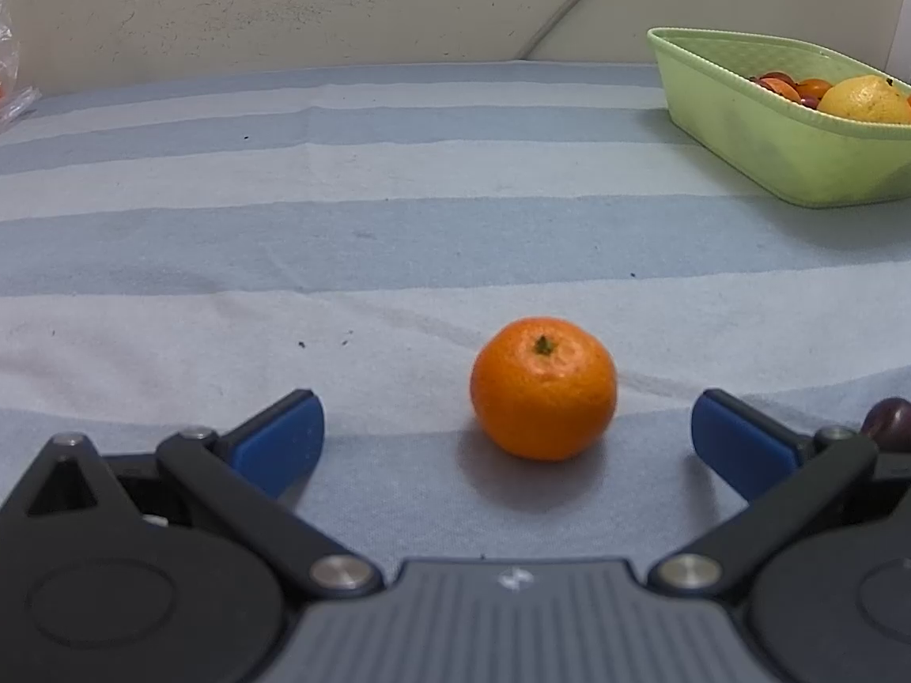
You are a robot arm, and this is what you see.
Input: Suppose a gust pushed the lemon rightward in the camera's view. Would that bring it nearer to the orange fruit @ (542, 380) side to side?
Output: No
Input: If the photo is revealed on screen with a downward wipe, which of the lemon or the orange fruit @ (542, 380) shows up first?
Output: The lemon
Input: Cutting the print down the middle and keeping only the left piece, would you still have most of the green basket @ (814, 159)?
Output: No
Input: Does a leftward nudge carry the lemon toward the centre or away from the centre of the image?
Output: Toward the centre
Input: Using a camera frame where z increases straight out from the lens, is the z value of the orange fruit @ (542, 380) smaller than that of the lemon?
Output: Yes
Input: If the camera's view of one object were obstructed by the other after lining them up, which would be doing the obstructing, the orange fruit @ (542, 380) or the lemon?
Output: The orange fruit
